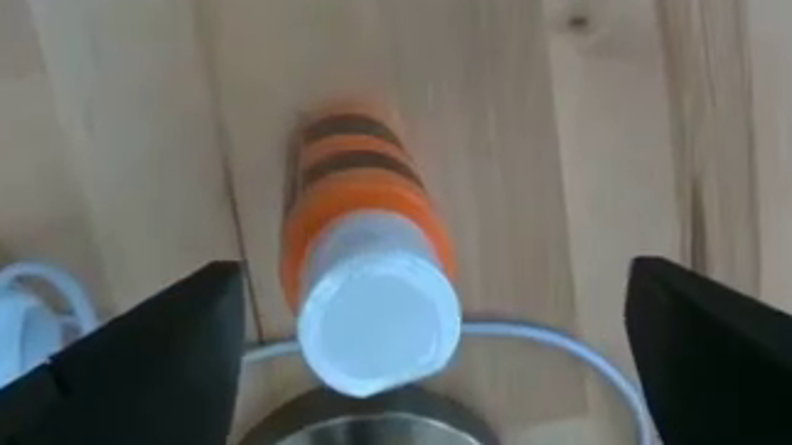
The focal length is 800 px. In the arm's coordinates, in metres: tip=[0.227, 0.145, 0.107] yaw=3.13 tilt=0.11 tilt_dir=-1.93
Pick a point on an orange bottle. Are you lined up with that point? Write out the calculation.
Orange bottle: at (365, 242)
Going straight down, the gripper lands at: (428, 206)
Error right in the image ~ -0.012 m
Error up in the image ~ -0.001 m
Image right, in the arm's axes = (cos(yaw), sin(yaw)) = (cos(3.13), sin(3.13)) = (-1.000, 0.012)
Image up, in the arm's axes = (-sin(yaw), cos(yaw)) = (-0.012, -1.000)
Move = error right * image right + error up * image up = -0.012 * (-1.000, 0.012) + (-0.001) * (-0.012, -1.000) = (0.012, 0.001) m
New position = tip + move = (0.227, 0.145) + (0.012, 0.001) = (0.239, 0.146) m
Distance to move = sqrt(0.012**2 + 0.001**2) = 0.012 m
Lined up (within 0.02 m)? 0.012 < 0.02, so yes
